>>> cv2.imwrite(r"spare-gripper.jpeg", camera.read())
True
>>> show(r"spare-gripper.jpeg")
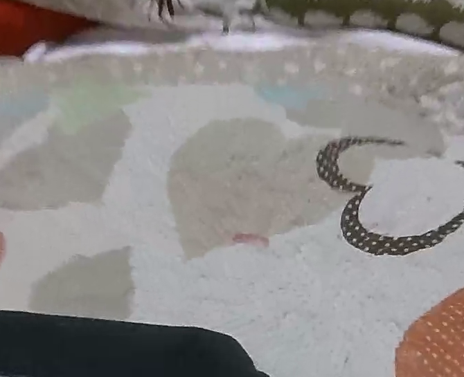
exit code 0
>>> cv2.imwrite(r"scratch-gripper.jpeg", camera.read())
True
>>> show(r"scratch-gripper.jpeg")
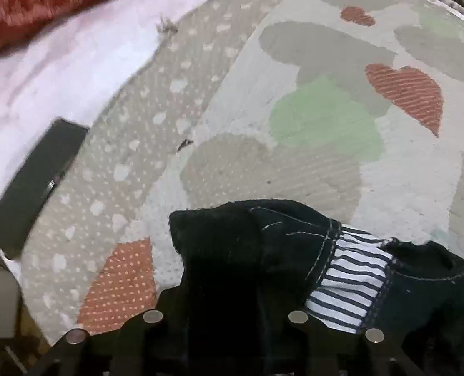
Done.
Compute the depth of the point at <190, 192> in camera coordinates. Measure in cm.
About 18.5 cm.

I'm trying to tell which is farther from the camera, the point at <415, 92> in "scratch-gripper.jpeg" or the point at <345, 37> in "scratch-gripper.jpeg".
The point at <345, 37> in "scratch-gripper.jpeg", it's more distant.

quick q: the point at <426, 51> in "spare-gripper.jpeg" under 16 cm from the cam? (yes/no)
No.

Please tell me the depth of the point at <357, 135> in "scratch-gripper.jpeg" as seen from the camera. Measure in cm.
Depth: 18.6 cm.

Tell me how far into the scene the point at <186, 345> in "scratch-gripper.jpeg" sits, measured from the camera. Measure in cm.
The camera is 6.7 cm from the point at <186, 345> in "scratch-gripper.jpeg".

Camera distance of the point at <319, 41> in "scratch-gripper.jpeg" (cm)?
I'd say 23.0 cm.

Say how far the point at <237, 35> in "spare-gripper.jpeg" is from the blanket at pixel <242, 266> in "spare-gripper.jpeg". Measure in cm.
It comes to 33.2 cm.

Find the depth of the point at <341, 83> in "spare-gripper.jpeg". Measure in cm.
The depth is 36.9 cm.

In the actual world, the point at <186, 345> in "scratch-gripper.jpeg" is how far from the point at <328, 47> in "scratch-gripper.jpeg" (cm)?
Straight line: 27.8 cm.

